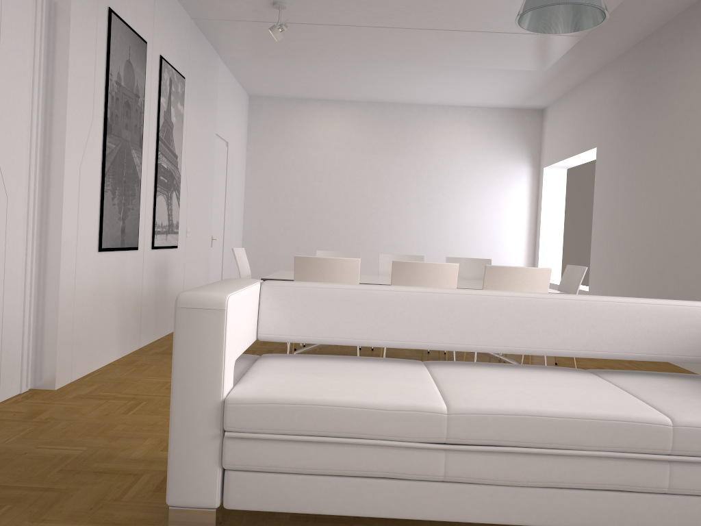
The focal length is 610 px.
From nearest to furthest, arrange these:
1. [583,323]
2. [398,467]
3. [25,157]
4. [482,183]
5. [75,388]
[398,467]
[583,323]
[25,157]
[75,388]
[482,183]

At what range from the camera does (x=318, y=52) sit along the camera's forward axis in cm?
742

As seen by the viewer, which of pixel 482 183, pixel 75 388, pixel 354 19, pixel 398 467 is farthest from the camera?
pixel 482 183

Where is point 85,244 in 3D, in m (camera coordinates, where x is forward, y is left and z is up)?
(4.23, 1.84, 0.04)

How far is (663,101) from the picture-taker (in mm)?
6377

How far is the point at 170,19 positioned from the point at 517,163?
22.3ft

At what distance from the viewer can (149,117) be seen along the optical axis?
537 centimetres

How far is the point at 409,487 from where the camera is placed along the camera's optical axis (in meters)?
2.04

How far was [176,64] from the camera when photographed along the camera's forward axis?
19.8 ft

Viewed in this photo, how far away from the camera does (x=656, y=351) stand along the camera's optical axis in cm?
263

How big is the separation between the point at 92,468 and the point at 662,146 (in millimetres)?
6084

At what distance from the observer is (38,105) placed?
378 cm

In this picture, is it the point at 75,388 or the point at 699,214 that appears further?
the point at 699,214

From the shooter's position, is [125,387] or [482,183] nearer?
[125,387]

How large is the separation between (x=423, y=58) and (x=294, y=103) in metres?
3.77

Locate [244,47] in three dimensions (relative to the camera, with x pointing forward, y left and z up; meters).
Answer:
(7.37, 1.28, 2.46)

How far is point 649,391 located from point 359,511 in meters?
1.23

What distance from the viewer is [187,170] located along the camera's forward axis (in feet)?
21.6

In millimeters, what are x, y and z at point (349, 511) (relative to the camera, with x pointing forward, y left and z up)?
(2048, 3, -883)

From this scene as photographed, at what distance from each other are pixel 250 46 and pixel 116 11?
2.93 m

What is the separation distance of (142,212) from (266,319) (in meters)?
3.07

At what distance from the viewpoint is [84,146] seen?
4.14 metres

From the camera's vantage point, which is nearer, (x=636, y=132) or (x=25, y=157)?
(x=25, y=157)
